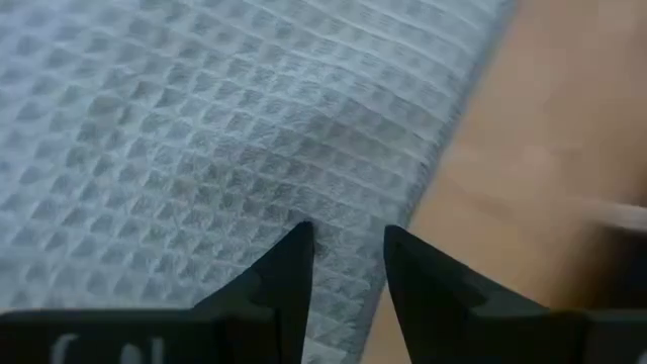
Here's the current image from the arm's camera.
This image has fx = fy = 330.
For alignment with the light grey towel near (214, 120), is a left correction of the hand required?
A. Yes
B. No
A.
